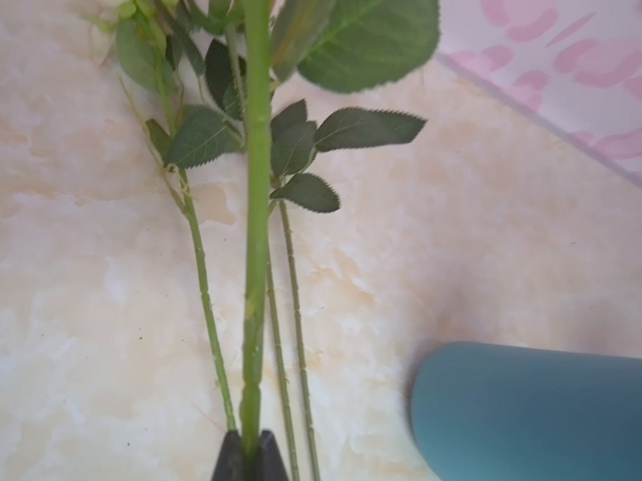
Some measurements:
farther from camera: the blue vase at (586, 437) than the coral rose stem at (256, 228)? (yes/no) yes
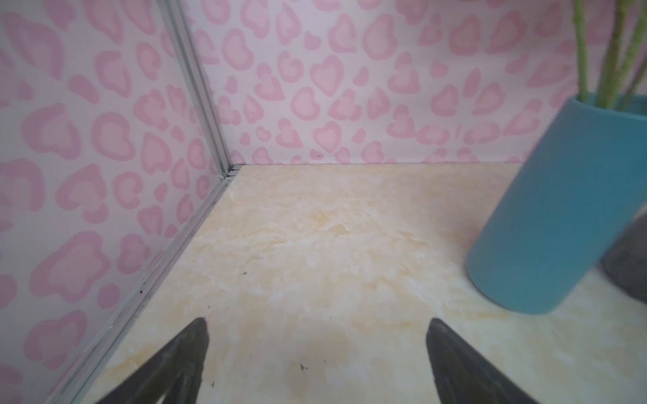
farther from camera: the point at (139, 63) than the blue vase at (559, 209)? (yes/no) yes
